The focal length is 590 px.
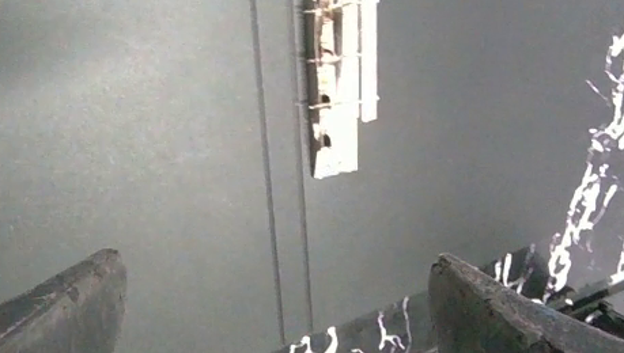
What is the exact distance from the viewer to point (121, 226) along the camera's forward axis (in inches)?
10.81

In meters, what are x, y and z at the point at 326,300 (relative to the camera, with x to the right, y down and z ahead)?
(0.009, 0.077, 0.361)

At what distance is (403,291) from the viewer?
0.396 meters

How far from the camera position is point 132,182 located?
0.888ft

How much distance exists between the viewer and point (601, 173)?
0.475 m

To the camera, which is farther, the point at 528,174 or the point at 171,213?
the point at 528,174

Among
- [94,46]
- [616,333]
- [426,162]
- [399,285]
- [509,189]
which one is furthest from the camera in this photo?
[616,333]

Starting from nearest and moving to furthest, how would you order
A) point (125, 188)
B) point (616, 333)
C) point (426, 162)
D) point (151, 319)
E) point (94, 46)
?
point (94, 46), point (125, 188), point (151, 319), point (426, 162), point (616, 333)

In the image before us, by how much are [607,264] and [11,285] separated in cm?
48.1

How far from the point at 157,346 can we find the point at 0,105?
0.148 m

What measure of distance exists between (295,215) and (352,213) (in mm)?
40

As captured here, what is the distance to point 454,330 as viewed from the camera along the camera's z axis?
0.416 ft

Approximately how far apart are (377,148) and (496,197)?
4.76 inches

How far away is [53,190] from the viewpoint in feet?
0.829

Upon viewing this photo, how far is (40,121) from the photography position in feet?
0.790

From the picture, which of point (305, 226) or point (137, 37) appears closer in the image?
point (137, 37)

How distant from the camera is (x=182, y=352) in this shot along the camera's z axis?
31.8 centimetres

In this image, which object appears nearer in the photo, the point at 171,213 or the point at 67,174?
the point at 67,174

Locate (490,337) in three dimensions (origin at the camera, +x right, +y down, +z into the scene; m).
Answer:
(0.032, 0.029, 0.105)

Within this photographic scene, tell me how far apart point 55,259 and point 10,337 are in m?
0.191

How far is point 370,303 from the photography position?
0.383 meters

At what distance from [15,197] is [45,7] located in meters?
0.081

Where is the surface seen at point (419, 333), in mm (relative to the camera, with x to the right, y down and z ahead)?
(76, 112, 422)
